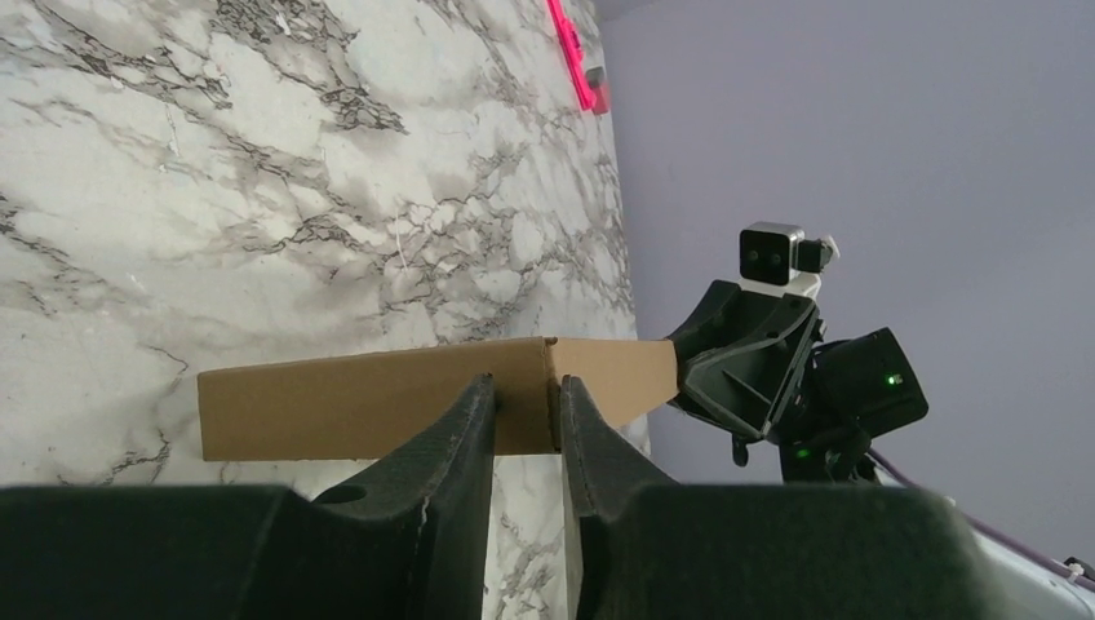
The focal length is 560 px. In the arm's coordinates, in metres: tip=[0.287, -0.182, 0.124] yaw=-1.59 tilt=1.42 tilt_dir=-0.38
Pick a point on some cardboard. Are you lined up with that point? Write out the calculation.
Cardboard: at (336, 407)
Where the gripper would land if it went straight down: (380, 398)
Gap right in the picture ≈ 0.001 m
Gap up in the picture ≈ -0.001 m
Picture right, in the arm's axes = (cos(yaw), sin(yaw)) = (cos(-1.59), sin(-1.59)) = (-0.019, -1.000)
Picture up, in the arm's axes = (-sin(yaw), cos(yaw)) = (1.000, -0.019)
Move = gap right × picture right + gap up × picture up = 0.001 × (-0.019, -1.000) + (-0.001) × (1.000, -0.019) = (-0.001, -0.001) m
Goal = tip + move = (0.287, -0.182) + (-0.001, -0.001) = (0.286, -0.183) m
Distance to move = √((-0.001)² + (-0.001)²) = 0.001 m
Lined up (within 0.02 m)? 0.001 < 0.02, so yes
